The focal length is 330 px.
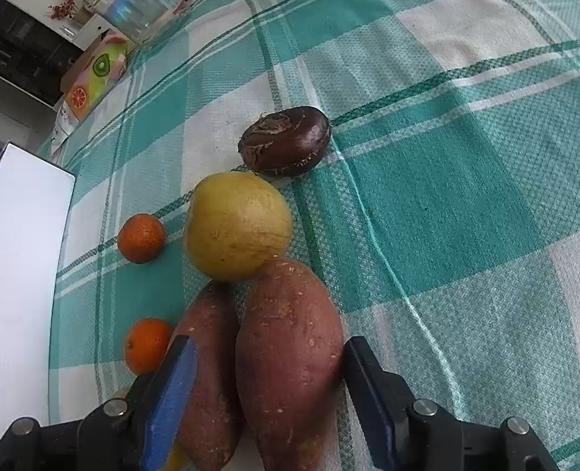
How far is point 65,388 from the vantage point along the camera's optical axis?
21.4 centimetres

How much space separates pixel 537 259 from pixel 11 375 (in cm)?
37.6

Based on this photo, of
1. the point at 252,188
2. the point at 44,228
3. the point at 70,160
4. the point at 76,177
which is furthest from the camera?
the point at 70,160

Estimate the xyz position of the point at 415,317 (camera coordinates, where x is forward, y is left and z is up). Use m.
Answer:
(0.118, -0.048, -0.031)

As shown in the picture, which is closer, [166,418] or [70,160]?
[166,418]

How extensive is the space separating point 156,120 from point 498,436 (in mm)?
313

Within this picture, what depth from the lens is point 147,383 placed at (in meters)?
0.084

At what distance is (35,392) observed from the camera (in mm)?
214

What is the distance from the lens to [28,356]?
222 millimetres

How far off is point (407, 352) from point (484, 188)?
0.244 ft

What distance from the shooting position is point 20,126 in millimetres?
3042

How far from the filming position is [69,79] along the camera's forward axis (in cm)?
214.5

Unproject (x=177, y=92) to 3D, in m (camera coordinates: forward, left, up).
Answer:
(0.269, 0.099, 0.131)

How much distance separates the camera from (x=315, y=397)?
0.325ft

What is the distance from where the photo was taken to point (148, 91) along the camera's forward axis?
307mm

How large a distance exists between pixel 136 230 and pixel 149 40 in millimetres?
337

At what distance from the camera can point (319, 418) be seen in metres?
0.100

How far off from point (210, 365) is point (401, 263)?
3.44 inches

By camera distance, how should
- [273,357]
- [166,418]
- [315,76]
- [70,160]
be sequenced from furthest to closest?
[70,160] > [315,76] > [273,357] > [166,418]

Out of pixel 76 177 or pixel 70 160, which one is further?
pixel 70 160

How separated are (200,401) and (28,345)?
23.8 centimetres

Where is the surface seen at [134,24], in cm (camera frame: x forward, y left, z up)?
(33.9, 19.8, 28.6)

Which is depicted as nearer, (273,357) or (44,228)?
(273,357)
